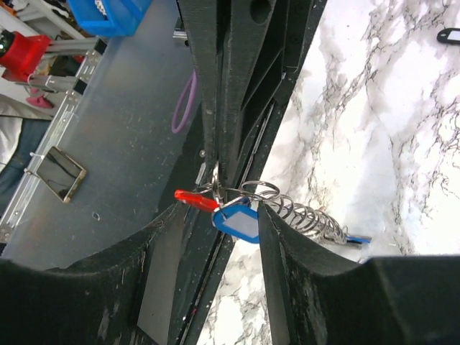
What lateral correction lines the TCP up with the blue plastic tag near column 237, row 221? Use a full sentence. The lateral offset of the blue plastic tag near column 237, row 221 from the gripper fingertips is 0.9 centimeters right.
